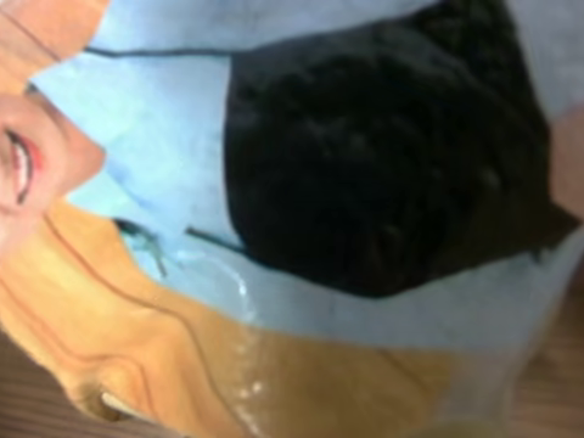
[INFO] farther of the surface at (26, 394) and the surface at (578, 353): the surface at (26, 394)
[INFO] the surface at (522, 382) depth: 18 cm
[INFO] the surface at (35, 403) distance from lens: 21 cm
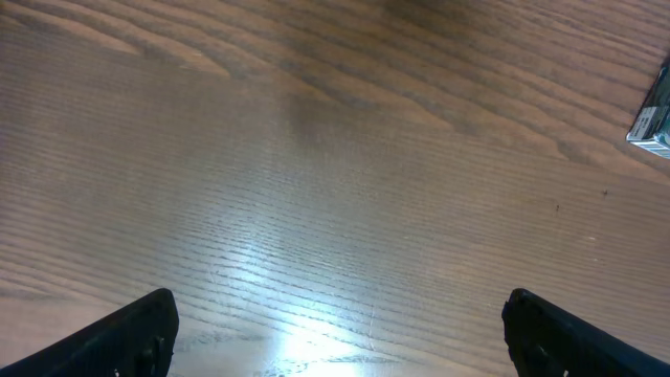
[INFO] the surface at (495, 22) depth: 24 cm
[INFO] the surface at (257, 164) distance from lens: 24 cm
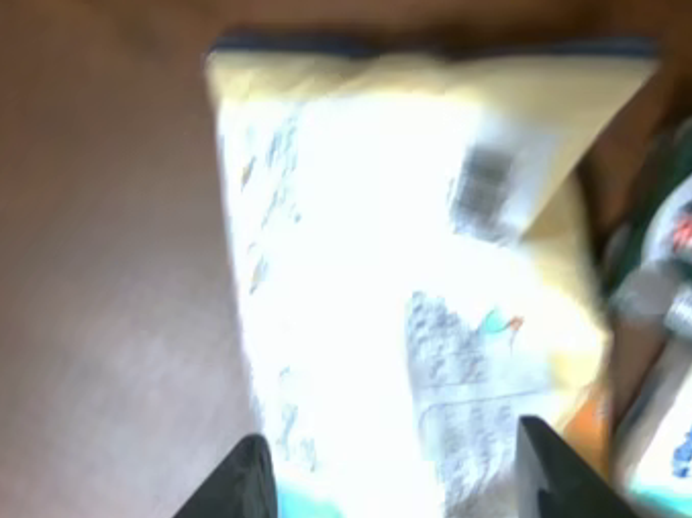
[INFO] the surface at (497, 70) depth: 18 cm
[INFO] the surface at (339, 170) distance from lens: 19 cm
